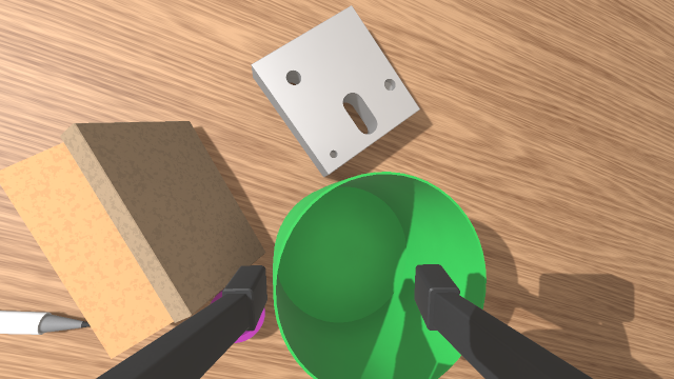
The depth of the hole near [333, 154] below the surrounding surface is 0.8 cm.
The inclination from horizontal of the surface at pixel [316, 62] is 0 deg.
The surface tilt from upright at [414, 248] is 2 deg.
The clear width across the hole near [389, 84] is 1.0 cm.
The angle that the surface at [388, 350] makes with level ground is 89 deg.
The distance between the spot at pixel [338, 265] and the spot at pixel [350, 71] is 15.7 cm.
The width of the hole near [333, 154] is 0.6 cm.
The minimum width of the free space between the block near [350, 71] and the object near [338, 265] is 0.8 cm.
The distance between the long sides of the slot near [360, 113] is 1.7 cm.
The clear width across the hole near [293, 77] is 1.1 cm.
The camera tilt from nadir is 13 deg.
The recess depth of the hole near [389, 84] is 0.7 cm.
